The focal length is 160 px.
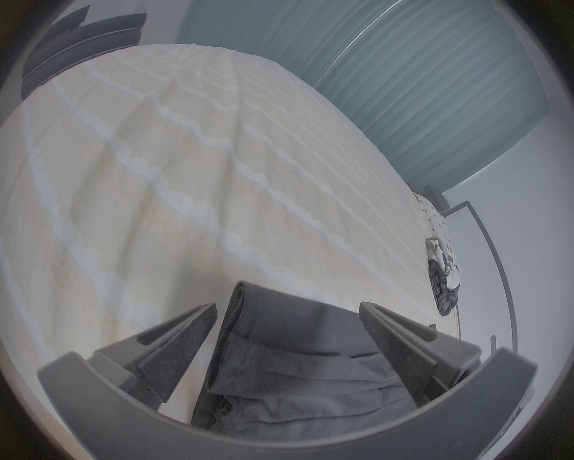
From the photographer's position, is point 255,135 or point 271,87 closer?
point 255,135

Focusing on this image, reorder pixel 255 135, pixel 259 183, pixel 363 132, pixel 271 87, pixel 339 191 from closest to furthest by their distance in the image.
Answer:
pixel 259 183, pixel 255 135, pixel 339 191, pixel 271 87, pixel 363 132

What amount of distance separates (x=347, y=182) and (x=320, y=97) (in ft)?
2.344

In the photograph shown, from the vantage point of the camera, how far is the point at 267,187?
0.164 meters

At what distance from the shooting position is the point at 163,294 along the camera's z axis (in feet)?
0.250

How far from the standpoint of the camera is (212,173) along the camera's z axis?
13.1 centimetres

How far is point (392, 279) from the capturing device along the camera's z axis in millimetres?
244

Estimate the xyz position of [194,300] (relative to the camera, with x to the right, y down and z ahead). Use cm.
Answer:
(-5.9, 4.5, 8.5)

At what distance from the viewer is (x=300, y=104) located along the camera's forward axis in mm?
391

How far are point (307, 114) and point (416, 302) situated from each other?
0.560m

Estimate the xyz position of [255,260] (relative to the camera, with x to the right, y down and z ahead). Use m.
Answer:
(-0.025, 0.025, 0.122)

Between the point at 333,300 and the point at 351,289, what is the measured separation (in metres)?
0.037

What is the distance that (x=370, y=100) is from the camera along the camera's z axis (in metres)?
0.922

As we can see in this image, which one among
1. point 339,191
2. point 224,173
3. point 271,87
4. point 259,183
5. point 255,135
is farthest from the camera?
point 271,87

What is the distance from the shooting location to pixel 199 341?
0.066m

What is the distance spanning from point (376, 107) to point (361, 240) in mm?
1390

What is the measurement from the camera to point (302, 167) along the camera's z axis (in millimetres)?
223

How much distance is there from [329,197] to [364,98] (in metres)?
1.355

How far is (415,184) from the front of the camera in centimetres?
132.5

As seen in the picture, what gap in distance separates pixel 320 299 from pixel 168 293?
0.416 ft

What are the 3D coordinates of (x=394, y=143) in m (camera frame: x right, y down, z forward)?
(0.979, -0.784, 1.114)

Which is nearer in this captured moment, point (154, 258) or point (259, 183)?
point (154, 258)

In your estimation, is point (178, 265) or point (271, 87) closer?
point (178, 265)
